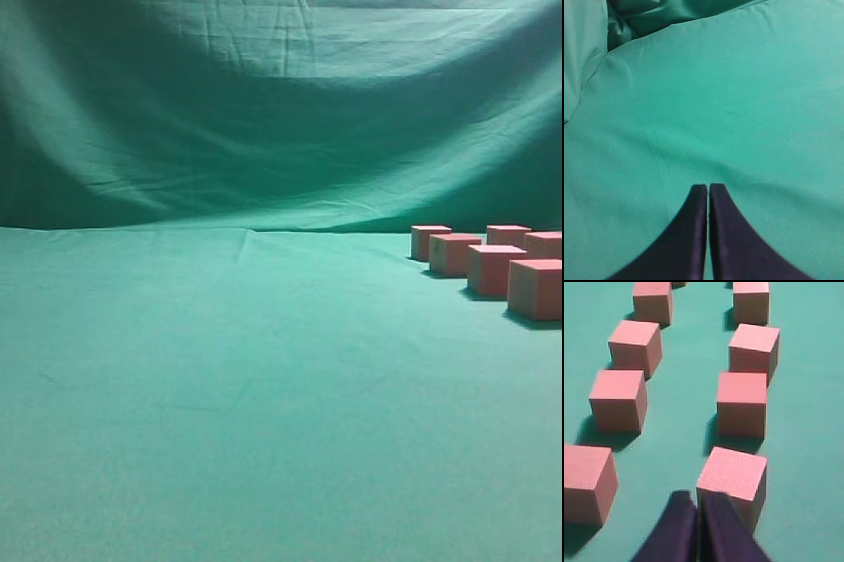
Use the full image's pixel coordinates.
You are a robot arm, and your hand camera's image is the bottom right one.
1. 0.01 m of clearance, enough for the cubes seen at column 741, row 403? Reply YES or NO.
NO
